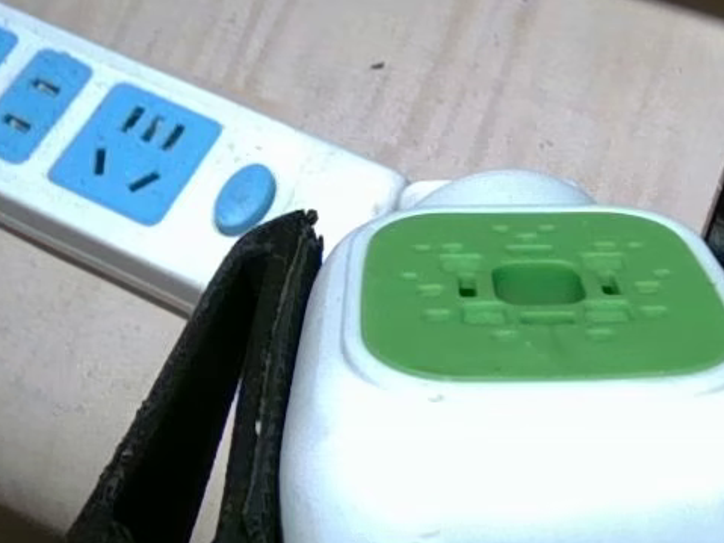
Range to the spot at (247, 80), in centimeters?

30.3 centimeters

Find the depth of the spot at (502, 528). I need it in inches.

2.9 inches

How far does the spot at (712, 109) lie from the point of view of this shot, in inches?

10.9 inches

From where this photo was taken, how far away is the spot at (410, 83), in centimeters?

29.4 centimeters

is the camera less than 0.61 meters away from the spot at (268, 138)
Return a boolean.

true

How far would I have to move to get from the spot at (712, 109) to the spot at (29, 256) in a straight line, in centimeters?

19.8 centimeters

